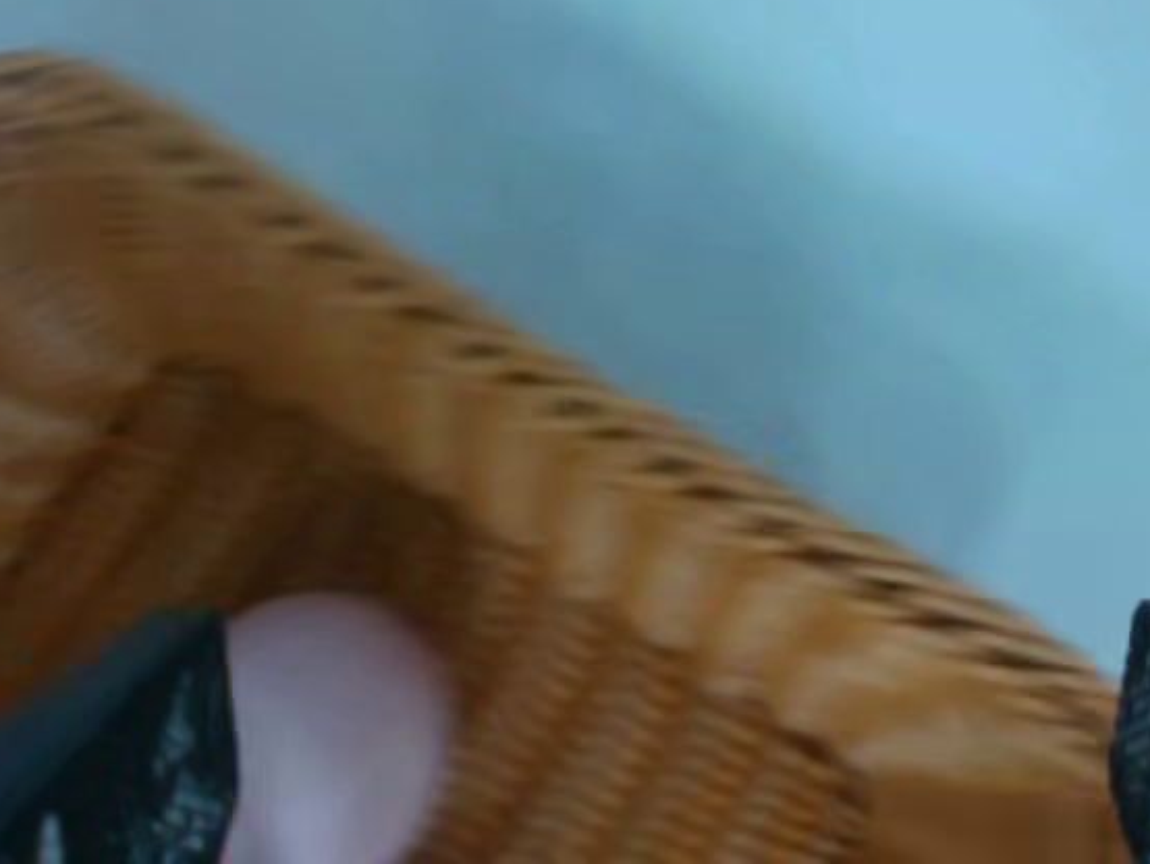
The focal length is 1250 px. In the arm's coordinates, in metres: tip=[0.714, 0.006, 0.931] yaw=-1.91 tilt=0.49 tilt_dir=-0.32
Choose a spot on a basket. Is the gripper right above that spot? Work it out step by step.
Basket: pixel (231, 406)
Spot straight below the gripper: (651, 572)
Offset right in the image ≈ -0.106 m
Offset up in the image ≈ 0.043 m
Image right, in the arm's axes = (cos(yaw), sin(yaw)) = (cos(-1.91), sin(-1.91)) = (-0.333, -0.943)
Image up, in the arm's axes = (-sin(yaw), cos(yaw)) = (0.943, -0.333)
Move = offset right * image right + offset up * image up = -0.106 * (-0.333, -0.943) + 0.043 * (0.943, -0.333) = (0.076, 0.086) m
Target = tip + move = (0.714, 0.006) + (0.076, 0.086) = (0.790, 0.092) m
Distance to move = sqrt(0.076^2 + 0.086^2) = 0.115 m
Lined up (within 0.02 m)? 0.115 >= 0.02, so no
